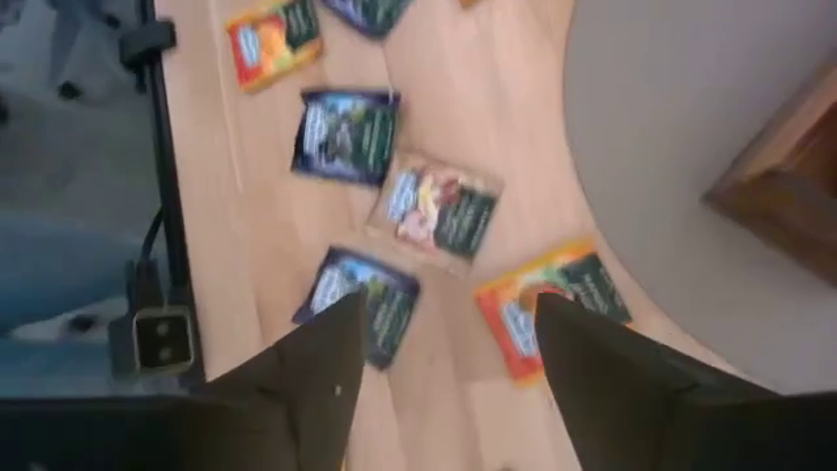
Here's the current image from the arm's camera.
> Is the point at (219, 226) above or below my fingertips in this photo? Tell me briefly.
The point at (219, 226) appears above the fingertips in the photo.
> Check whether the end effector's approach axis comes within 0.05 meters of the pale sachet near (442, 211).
Yep.
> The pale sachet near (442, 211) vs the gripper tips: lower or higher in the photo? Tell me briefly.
The pale sachet near (442, 211) is higher in the photo.
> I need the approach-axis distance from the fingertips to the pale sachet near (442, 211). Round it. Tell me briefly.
Roughly 0.16 meters.
